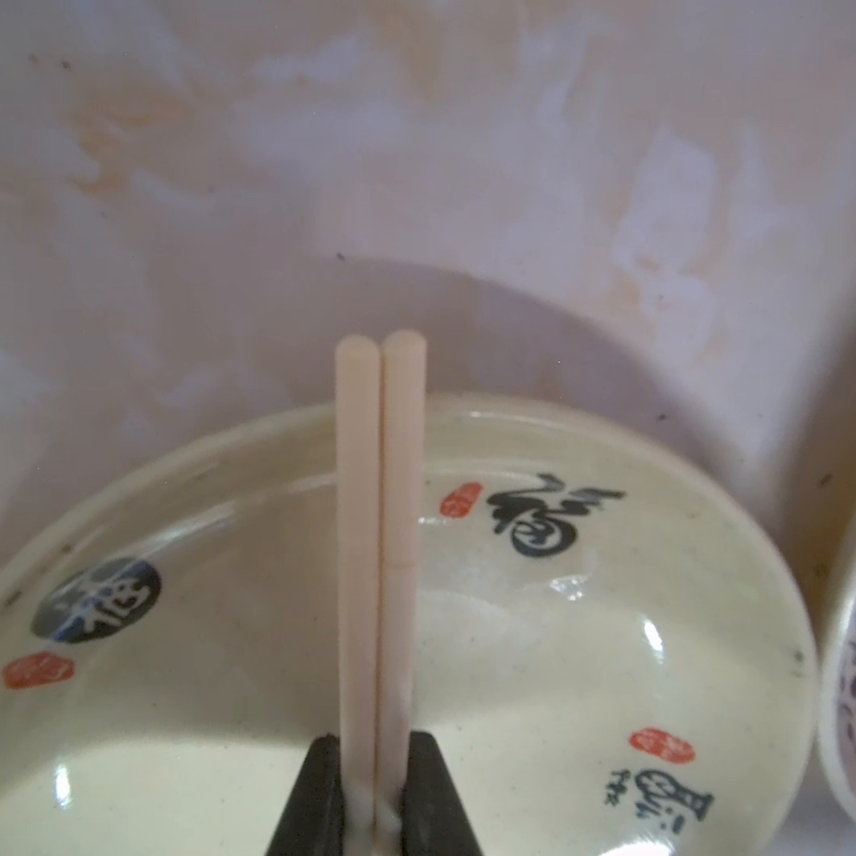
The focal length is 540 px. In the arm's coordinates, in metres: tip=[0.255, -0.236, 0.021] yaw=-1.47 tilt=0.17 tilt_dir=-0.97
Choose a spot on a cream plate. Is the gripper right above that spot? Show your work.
Cream plate: pixel (633, 668)
Spot straight below the gripper: (367, 768)
Gap right in the image ≈ 0.050 m
Gap up in the image ≈ 0.011 m
Image right, in the arm's axes = (cos(yaw), sin(yaw)) = (cos(-1.47), sin(-1.47)) = (0.101, -0.995)
Image up, in the arm's axes = (-sin(yaw), cos(yaw)) = (0.995, 0.101)
Move = gap right × image right + gap up × image up = 0.050 × (0.101, -0.995) + 0.011 × (0.995, 0.101) = (0.016, -0.049) m
Goal = tip + move = (0.255, -0.236) + (0.016, -0.049) = (0.271, -0.285) m
Length of the move = √(0.016² + (-0.049)²) = 0.052 m
Lined up (within 0.02 m)? 0.052 ≥ 0.02, so no
